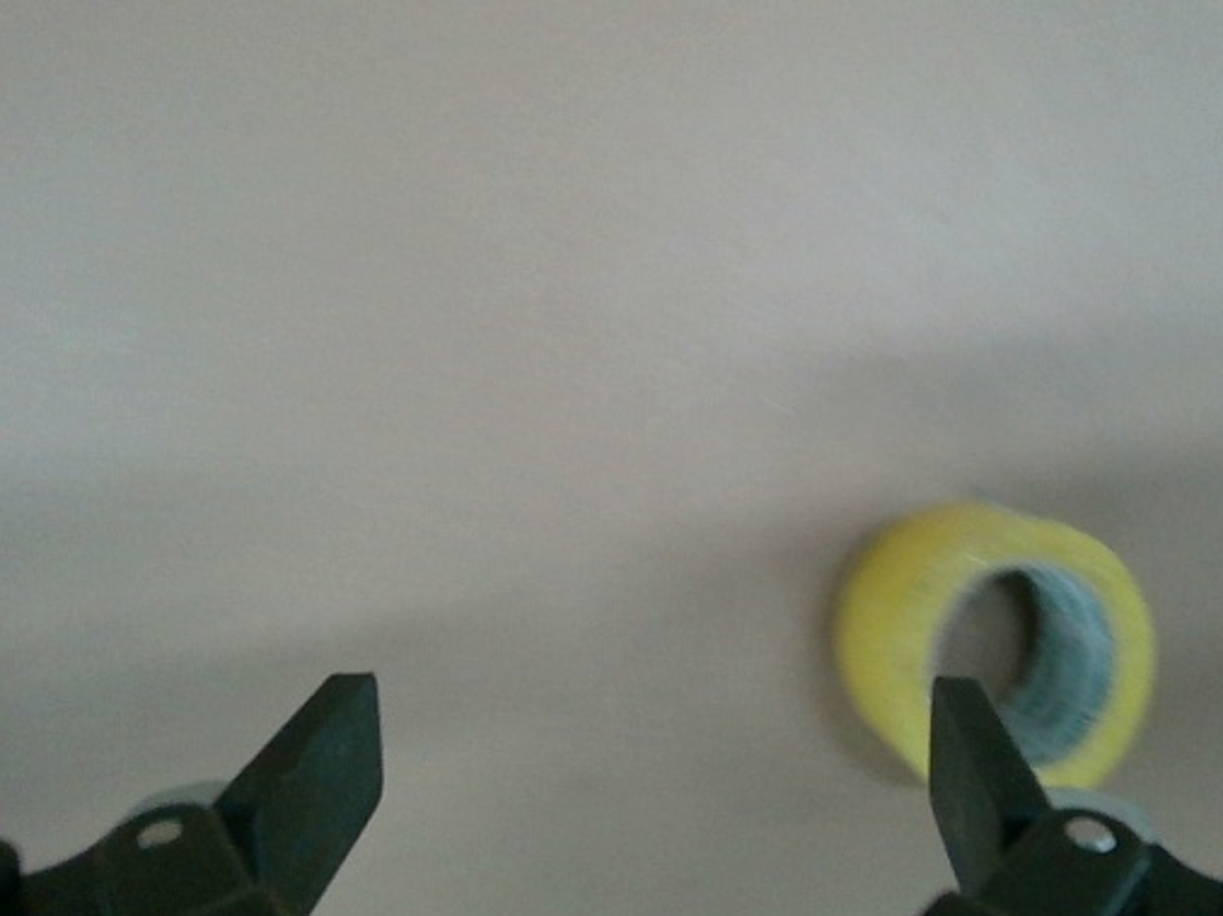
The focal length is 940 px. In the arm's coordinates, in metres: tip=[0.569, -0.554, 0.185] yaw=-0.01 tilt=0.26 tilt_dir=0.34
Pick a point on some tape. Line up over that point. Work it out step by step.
Tape: pixel (1074, 711)
Where the gripper would land: (566, 548)
Error right in the picture ≈ 0.184 m
Error up in the picture ≈ -0.066 m
Picture right, in the arm's axes = (cos(yaw), sin(yaw)) = (cos(-0.01), sin(-0.01)) = (1.000, -0.010)
Picture up, in the arm's axes = (-sin(yaw), cos(yaw)) = (0.010, 1.000)
Move = error right * picture right + error up * picture up = 0.184 * (1.000, -0.010) + (-0.066) * (0.010, 1.000) = (0.183, -0.068) m
Target = tip + move = (0.569, -0.554) + (0.183, -0.068) = (0.752, -0.622) m
Distance to move = sqrt(0.183^2 + (-0.068)^2) = 0.195 m
Lined up to begin with (within 0.02 m)? 0.195 >= 0.02, so no
